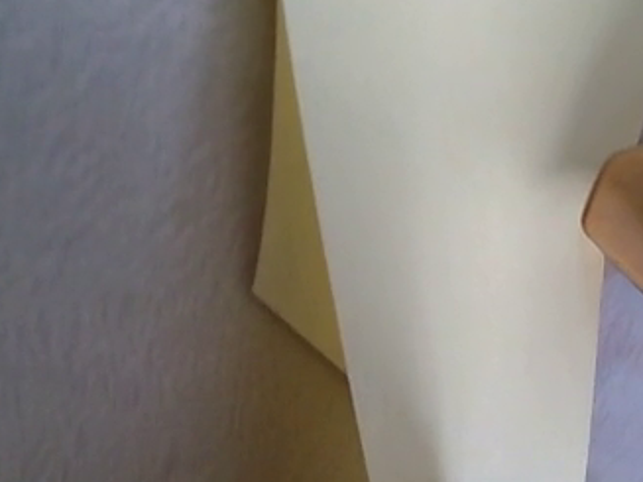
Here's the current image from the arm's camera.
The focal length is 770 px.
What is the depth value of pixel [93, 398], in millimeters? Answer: From where the picture was taken, pixel [93, 398] is about 64 mm away.
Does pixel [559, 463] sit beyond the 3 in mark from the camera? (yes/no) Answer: Yes
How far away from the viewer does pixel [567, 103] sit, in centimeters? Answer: The distance between the lens and pixel [567, 103] is 11.5 cm.
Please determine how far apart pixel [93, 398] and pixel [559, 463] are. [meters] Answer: Between pixel [93, 398] and pixel [559, 463], the distance is 0.127 m.
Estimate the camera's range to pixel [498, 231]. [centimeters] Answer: The range from the camera to pixel [498, 231] is 11.0 cm.
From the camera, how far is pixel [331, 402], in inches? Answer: Pixel [331, 402] appears at a camera distance of 3.6 in.
